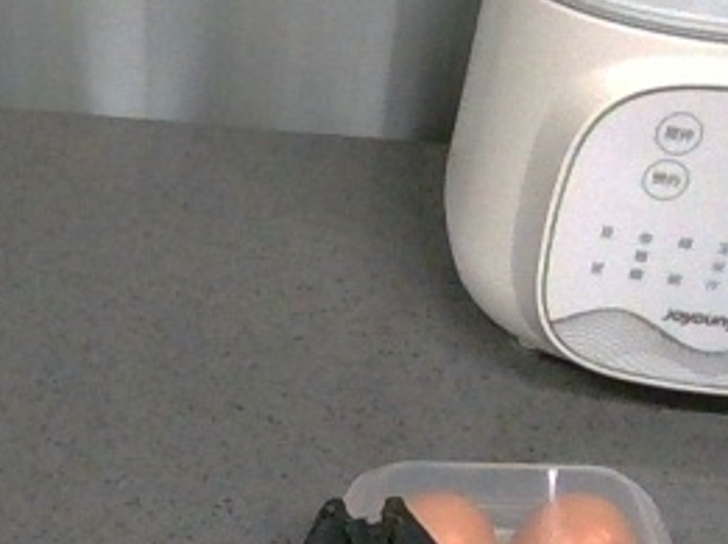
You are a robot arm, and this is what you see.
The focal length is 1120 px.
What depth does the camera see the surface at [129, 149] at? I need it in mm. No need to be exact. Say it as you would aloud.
six hundred ninety-one millimetres
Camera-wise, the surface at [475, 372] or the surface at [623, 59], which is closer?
the surface at [623, 59]
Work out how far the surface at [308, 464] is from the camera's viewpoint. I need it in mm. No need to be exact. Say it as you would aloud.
four hundred forty-two millimetres
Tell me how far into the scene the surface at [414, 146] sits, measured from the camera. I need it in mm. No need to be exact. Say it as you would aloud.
seven hundred forty-two millimetres
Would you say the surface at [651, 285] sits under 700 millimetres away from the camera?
yes
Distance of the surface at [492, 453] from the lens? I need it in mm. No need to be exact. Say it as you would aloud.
four hundred sixty-five millimetres
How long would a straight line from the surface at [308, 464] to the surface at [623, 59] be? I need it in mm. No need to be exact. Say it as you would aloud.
one hundred ninety-five millimetres
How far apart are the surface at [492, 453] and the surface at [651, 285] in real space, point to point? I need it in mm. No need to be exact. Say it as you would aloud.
ninety-two millimetres
